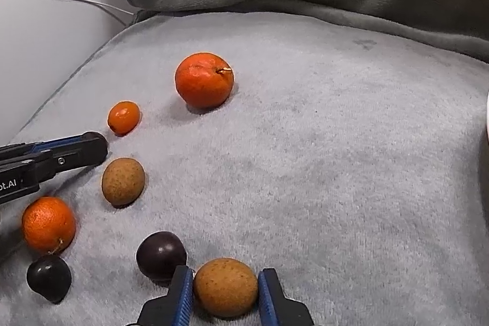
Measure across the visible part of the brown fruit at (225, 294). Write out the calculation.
Physical span ≈ 2.6 cm
Endpoints: (225, 257), (225, 319)
Span in pixels = 319 − 257 = 62 px
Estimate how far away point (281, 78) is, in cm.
19.7
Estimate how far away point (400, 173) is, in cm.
13.0
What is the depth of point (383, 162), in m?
0.137
